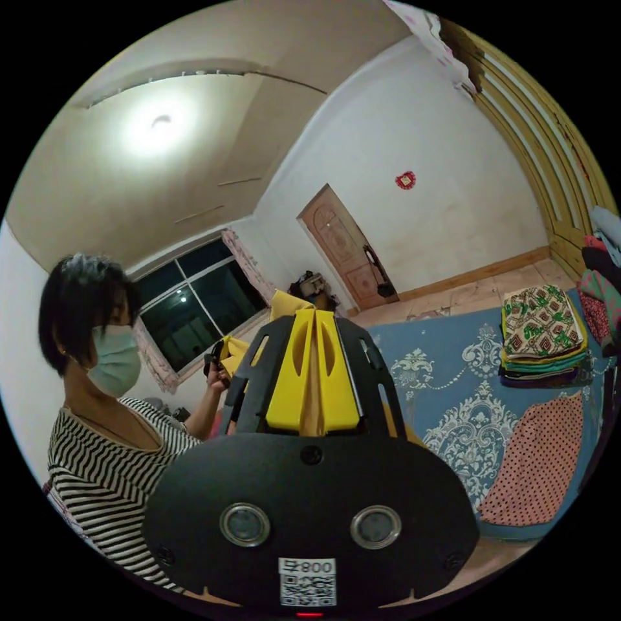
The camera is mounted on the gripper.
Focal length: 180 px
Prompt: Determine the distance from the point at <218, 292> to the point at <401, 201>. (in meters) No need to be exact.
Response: roughly 4.73 m

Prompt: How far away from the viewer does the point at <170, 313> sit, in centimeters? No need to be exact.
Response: roughly 377 cm

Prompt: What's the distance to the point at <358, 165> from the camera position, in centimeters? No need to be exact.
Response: roughly 268 cm

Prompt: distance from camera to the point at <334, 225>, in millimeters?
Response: roughly 3857 mm

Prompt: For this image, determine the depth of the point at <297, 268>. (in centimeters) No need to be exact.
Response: roughly 512 cm

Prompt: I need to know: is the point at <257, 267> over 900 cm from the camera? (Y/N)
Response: N

